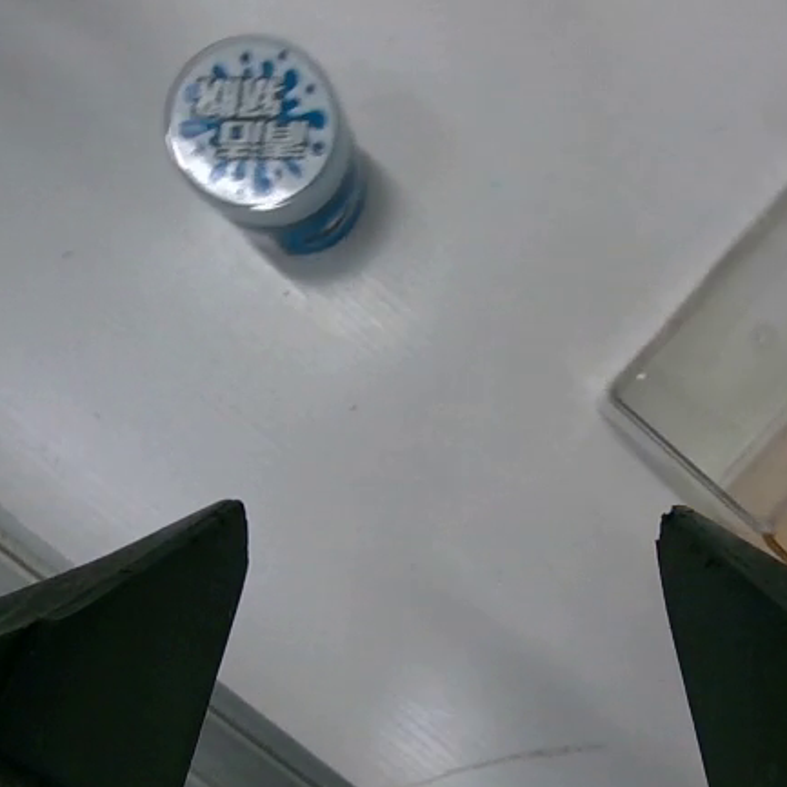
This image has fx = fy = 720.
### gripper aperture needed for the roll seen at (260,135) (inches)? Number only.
2.3

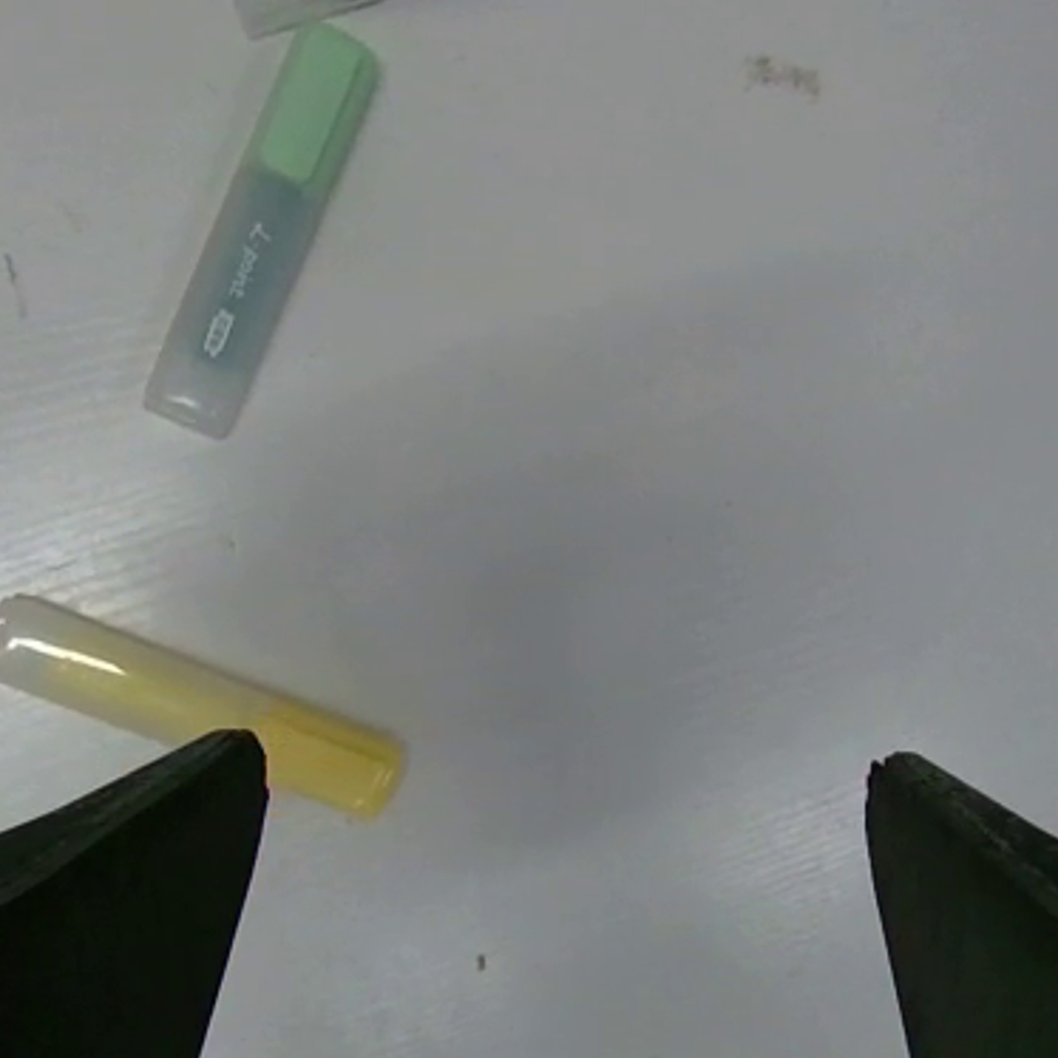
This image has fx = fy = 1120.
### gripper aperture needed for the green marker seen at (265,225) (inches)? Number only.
1.0

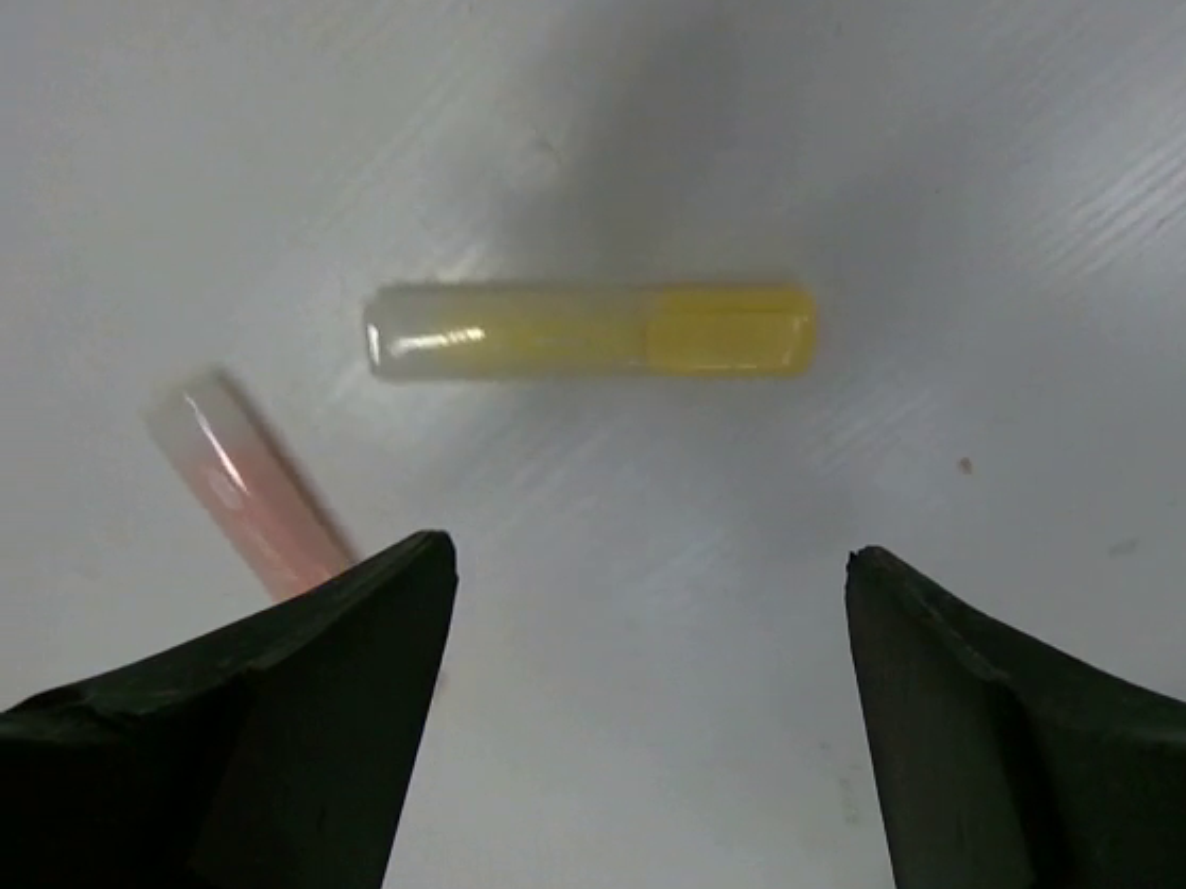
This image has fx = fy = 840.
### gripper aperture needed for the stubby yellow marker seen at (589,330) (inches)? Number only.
0.9

